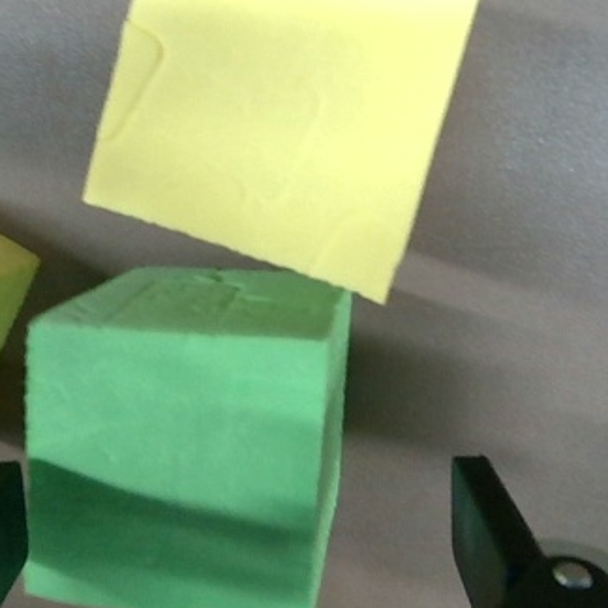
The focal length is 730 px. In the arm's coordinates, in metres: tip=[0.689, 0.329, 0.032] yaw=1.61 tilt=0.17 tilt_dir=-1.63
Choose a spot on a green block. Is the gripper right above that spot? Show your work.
Green block: pixel (190, 387)
Spot straight below the gripper: (239, 468)
Error right in the image ≈ -0.003 m
Error up in the image ≈ 0.028 m
Image right, in the arm's axes = (cos(yaw), sin(yaw)) = (cos(1.61), sin(1.61)) = (-0.039, 0.999)
Image up, in the arm's axes = (-sin(yaw), cos(yaw)) = (-0.999, -0.039)
Move = error right × image right + error up × image up = -0.003 × (-0.039, 0.999) + 0.028 × (-0.999, -0.039) = (-0.028, -0.004) m
Target = tip + move = (0.689, 0.329) + (-0.028, -0.004) = (0.661, 0.325) m
Length of the move = √((-0.028)² + (-0.004)²) = 0.028 m
Lined up (within 0.02 m)? 0.028 ≥ 0.02, so no
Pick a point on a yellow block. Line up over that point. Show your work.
Yellow block: pixel (293, 40)
Spot straight below the gripper: (239, 468)
Error right in the image ≈ 0.018 m
Error up in the image ≈ 0.091 m
Image right, in the arm's axes = (cos(yaw), sin(yaw)) = (cos(1.61), sin(1.61)) = (-0.039, 0.999)
Image up, in the arm's axes = (-sin(yaw), cos(yaw)) = (-0.999, -0.039)
Move = error right × image right + error up × image up = 0.018 × (-0.039, 0.999) + 0.091 × (-0.999, -0.039) = (-0.092, 0.014) m
Target = tip + move = (0.689, 0.329) + (-0.092, 0.014) = (0.597, 0.343) m
Length of the move = √((-0.092)² + 0.014²) = 0.093 m
Lined up to begin with (within 0.02 m)? 0.093 ≥ 0.02, so no
